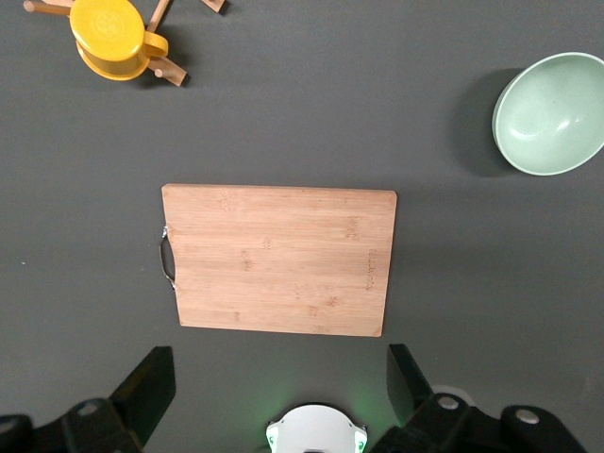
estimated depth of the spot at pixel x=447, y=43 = 17.4 inches.
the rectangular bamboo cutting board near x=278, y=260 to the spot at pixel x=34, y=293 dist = 17.0 inches.
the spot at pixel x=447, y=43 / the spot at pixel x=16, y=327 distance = 32.2 inches.
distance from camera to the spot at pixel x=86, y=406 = 4.1 inches.
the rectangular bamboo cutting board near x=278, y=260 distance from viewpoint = 21.6 inches.
